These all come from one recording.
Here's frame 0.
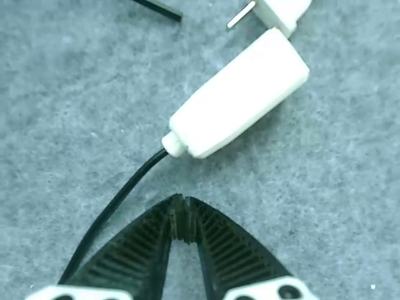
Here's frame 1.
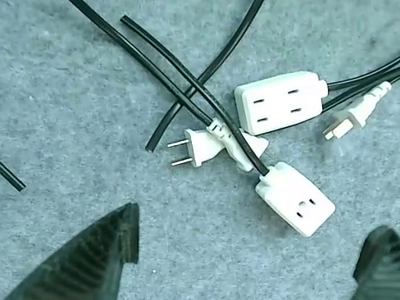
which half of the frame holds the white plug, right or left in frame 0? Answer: right
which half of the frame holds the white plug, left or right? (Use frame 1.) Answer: right
